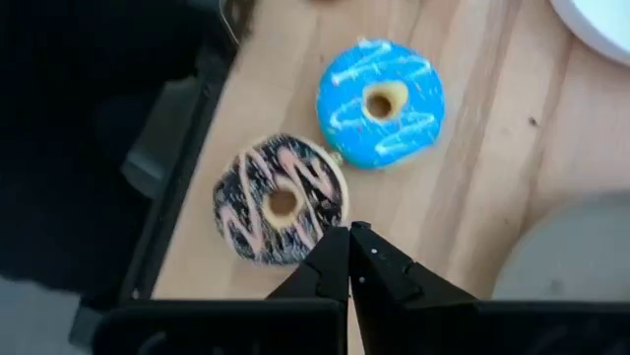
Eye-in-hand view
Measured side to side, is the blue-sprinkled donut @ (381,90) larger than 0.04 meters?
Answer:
yes
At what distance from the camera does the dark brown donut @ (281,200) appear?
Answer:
Estimated at 0.190 meters.
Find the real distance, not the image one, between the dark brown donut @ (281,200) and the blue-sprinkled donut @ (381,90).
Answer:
Around 0.091 meters, point to point.
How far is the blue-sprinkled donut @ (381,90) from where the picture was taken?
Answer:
Close to 0.195 meters.
